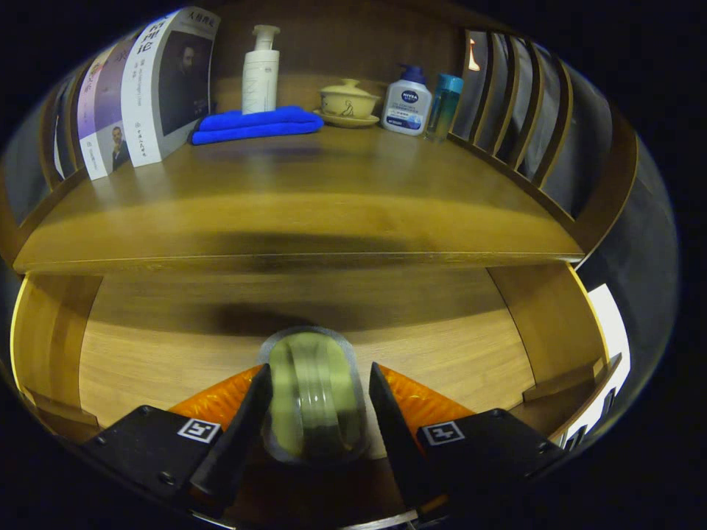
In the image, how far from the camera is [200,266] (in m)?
0.084

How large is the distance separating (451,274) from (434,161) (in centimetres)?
13.9

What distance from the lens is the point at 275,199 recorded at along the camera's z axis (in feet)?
0.384

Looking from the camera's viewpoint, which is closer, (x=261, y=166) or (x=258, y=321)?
(x=261, y=166)

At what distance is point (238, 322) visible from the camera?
0.173 meters

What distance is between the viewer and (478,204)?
15.9cm

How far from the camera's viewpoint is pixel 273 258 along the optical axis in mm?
90

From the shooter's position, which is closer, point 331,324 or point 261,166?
point 261,166

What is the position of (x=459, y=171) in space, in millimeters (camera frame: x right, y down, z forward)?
(107, -106, 207)

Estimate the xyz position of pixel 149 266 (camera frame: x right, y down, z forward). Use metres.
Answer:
(-0.088, 0.000, 0.077)

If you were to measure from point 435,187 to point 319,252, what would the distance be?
0.384 ft

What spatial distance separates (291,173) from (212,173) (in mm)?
56

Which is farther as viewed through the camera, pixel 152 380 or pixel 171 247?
pixel 152 380

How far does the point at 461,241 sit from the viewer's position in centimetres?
11.8

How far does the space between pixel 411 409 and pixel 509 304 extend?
0.215 metres

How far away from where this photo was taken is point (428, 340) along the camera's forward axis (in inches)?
7.52

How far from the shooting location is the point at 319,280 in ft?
0.711

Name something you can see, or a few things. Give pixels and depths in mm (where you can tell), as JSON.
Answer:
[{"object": "white-and-blue bottle", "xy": [407, 103], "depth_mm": 248}, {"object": "wooden drawer", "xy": [146, 361], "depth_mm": 126}, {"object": "white pump bottle", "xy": [261, 70]}, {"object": "teal bottle", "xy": [444, 103]}, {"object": "folded blue towel", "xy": [257, 124], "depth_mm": 188}, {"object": "saucer", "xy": [351, 123], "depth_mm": 247}]
